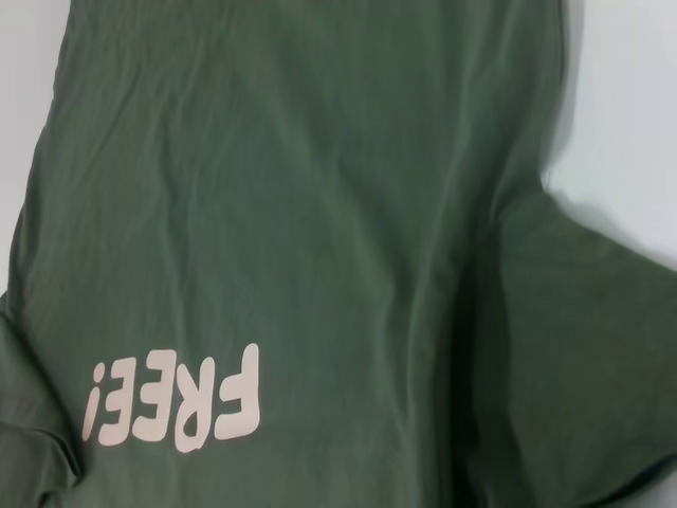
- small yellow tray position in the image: Not in view
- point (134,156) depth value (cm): 48.4
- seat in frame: NO
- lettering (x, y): (162,407)
